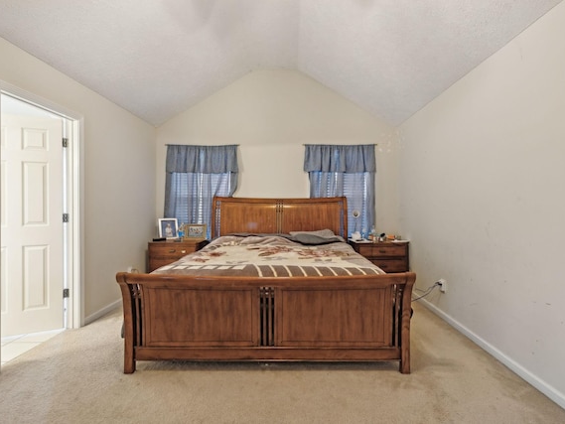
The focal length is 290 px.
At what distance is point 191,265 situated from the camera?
7.90ft

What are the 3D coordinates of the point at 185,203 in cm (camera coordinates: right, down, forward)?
(-148, -14, 452)

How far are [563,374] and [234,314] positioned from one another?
204 cm

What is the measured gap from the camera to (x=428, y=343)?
8.28ft

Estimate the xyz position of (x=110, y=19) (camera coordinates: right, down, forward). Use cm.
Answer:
(-141, -158, 246)

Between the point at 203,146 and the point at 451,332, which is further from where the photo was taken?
the point at 203,146

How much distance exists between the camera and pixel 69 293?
295 cm

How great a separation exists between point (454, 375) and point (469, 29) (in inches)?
101

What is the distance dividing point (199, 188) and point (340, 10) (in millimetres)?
2944

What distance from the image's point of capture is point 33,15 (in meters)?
2.15

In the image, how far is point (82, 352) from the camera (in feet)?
7.98

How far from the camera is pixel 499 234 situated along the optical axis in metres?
2.24

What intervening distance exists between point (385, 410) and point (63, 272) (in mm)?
3054

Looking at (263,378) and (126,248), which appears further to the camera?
(126,248)

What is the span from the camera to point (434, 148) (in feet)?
10.8

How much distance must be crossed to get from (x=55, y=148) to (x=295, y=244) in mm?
2652

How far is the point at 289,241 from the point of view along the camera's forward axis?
3.74 m

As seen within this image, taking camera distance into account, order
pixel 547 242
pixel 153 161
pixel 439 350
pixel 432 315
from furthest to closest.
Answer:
pixel 153 161 → pixel 432 315 → pixel 439 350 → pixel 547 242

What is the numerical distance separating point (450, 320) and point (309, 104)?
340 centimetres

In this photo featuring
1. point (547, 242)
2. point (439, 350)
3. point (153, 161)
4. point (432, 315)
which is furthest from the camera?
point (153, 161)

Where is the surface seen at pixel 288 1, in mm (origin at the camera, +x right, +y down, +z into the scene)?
(63, -2184, 3052)

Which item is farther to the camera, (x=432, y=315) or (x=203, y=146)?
(x=203, y=146)

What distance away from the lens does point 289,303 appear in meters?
2.06
